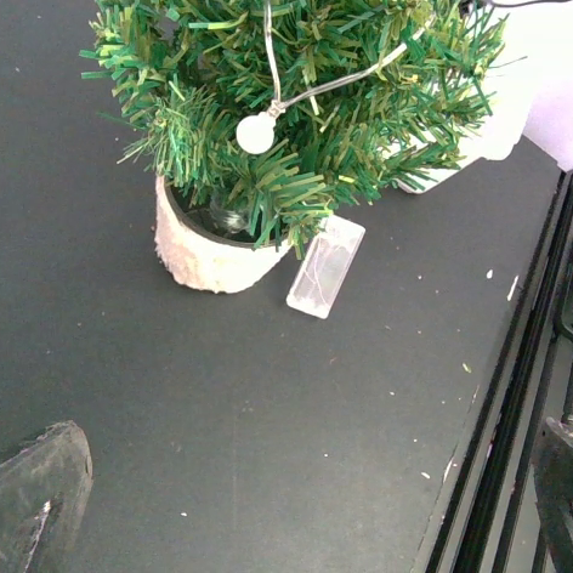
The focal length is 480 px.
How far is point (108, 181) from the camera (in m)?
0.367
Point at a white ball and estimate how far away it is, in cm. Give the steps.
Position in the image: (256, 129)
Edge pixels: (256, 115), (256, 153)
Apparent span = 153 − 115 = 38 px
Physical span ≈ 1.5 cm
Distance from the camera = focal length × physical span / apparent span = 480 × 1.5 / 38 = 18.9 cm
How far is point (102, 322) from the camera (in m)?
0.306
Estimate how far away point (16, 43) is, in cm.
40.7
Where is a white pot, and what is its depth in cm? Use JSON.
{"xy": [203, 260], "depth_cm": 30.7}
